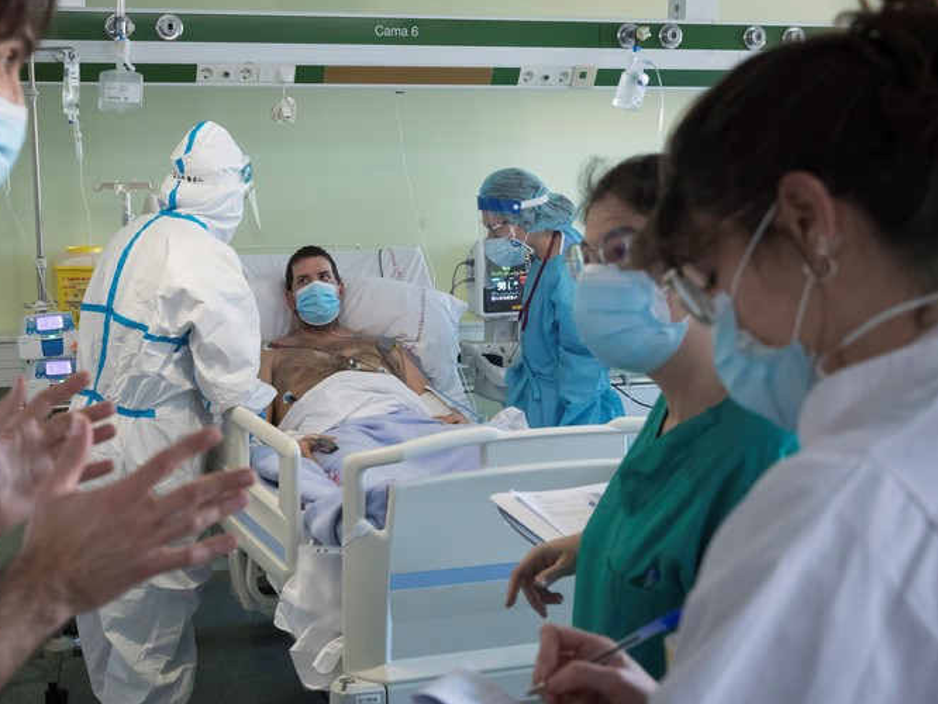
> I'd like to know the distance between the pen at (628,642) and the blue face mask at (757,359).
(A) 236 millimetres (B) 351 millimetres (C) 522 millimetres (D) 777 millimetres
A
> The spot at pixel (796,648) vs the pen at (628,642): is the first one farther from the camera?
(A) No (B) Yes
A
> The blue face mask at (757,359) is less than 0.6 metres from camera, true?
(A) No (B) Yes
A
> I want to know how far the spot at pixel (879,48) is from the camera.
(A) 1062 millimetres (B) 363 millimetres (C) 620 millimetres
A
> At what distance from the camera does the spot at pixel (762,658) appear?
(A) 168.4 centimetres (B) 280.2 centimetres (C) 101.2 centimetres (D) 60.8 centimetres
C
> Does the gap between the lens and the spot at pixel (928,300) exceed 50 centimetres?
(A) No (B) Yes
B
